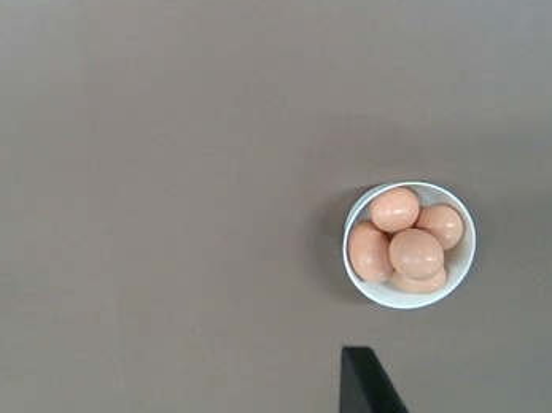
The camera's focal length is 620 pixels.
### The white bowl located at <384, 293> — left of the gripper or not? Reply YES or NO.
NO

### Would the gripper have to move left or right to meet the orange-brown egg located at <366, 243>?
right

### The white bowl located at <384, 293>: how far in front of the fingers, along the direction the hand points? Answer in mm. A rough figure will do.
377 mm

### How far should the end effector advance along its axis to be level with the orange-brown egg located at <366, 243>? Answer in mm. A rough figure will do.
374 mm

